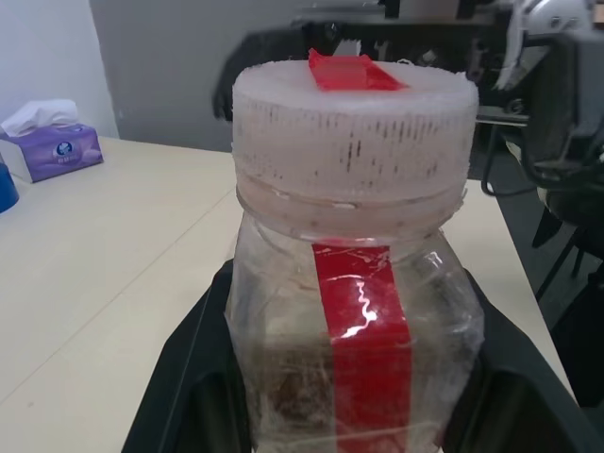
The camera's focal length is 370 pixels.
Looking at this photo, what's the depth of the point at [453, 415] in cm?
About 6.5cm.
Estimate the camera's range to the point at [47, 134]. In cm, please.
About 59.9cm.
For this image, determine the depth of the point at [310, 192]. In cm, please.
About 5.7cm.
